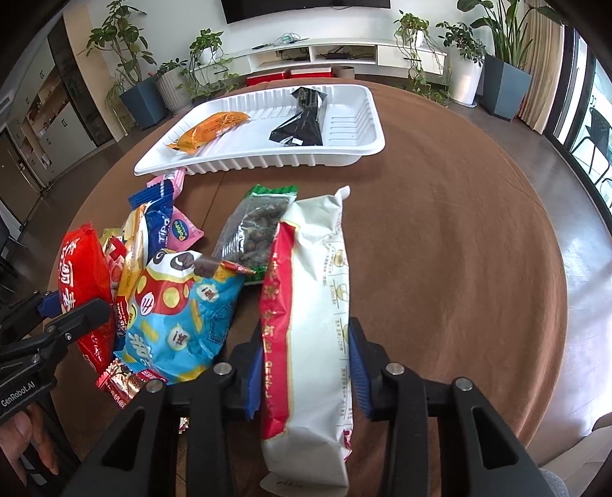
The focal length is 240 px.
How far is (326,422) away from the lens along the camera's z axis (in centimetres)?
7.8

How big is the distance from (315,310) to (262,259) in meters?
0.049

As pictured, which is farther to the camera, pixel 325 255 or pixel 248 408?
pixel 325 255

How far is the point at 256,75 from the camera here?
1.633 m

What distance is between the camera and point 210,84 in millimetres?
1579

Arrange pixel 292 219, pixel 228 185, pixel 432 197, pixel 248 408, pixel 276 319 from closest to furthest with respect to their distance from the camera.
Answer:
pixel 248 408 < pixel 276 319 < pixel 292 219 < pixel 432 197 < pixel 228 185

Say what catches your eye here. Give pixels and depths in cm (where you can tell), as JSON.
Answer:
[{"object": "red bag", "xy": [81, 283]}, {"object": "tray", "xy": [345, 157], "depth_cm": 19.1}, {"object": "light blue bag", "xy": [183, 314], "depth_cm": 10.4}]

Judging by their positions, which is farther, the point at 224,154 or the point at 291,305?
the point at 224,154

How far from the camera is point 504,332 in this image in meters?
0.105

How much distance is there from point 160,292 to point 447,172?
0.250m

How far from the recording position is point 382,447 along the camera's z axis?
83 mm

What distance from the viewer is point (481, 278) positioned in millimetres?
130

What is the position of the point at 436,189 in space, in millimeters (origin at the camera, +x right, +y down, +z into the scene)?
(116, -55, 184)

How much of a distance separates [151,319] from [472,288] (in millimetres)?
188

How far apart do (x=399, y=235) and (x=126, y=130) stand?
324.5 centimetres

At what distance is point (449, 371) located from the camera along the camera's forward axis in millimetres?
102

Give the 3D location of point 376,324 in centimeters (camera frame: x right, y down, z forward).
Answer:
(4.1, 4.4, 12.8)

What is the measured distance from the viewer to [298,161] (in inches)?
8.13
